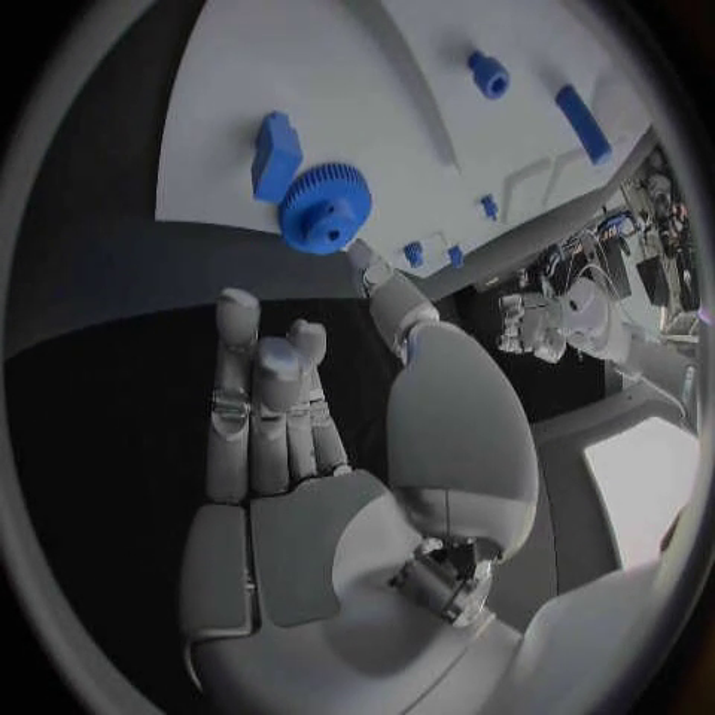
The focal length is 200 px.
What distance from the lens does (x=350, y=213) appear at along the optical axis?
11.1cm

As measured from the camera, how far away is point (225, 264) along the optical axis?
0.144 m

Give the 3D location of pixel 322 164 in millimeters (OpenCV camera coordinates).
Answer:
(-16, -86, 92)

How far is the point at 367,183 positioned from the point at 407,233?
3.75 inches

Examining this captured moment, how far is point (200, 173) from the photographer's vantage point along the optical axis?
0.063 m

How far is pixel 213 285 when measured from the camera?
159 mm

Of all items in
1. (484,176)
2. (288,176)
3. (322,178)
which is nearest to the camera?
(288,176)

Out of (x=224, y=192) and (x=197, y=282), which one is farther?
(x=197, y=282)

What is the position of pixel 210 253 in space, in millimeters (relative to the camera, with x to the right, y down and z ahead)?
(-108, -63, 124)

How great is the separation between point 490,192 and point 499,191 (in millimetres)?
14

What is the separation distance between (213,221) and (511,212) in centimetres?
30.8

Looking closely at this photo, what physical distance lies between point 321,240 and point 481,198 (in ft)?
0.574

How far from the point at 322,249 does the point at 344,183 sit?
0.042 m

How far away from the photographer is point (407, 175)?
0.116 metres

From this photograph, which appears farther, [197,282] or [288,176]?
[197,282]

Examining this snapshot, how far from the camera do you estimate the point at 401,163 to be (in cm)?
10.5

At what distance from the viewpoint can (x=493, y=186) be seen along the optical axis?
14.1 centimetres

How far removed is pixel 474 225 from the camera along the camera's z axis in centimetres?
21.5

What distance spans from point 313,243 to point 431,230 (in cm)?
15.1

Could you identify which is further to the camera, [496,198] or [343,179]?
[496,198]

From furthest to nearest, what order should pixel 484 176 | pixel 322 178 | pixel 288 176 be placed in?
pixel 484 176, pixel 322 178, pixel 288 176

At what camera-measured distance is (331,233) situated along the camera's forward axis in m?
0.121

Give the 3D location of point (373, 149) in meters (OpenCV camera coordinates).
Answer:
(0.012, -0.094, 0.091)
